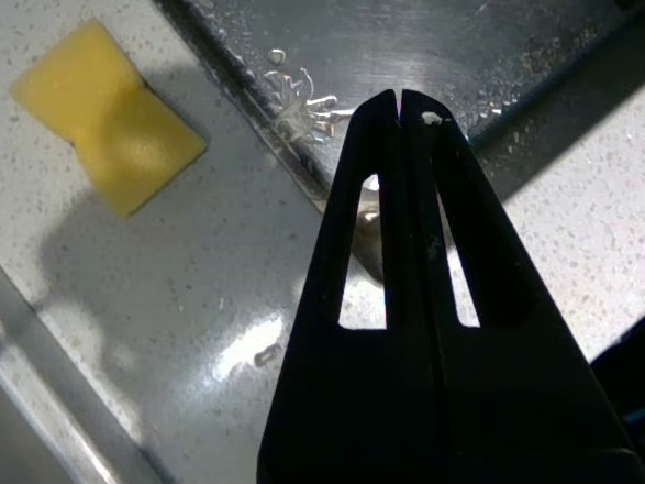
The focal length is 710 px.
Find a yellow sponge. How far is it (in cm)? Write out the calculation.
Position in the image: (110, 118)
Edge pixels: (48, 51), (166, 184)
Apparent size = sqrt((166 - 48)^2 + (184 - 51)^2) = 178 px
Physical size ≈ 9.7 cm
Depth = focal length * physical size / apparent size = 710 * 9.7 / 178 = 38.7 cm
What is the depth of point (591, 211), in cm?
40.2
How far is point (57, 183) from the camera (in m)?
0.393
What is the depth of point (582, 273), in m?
0.398
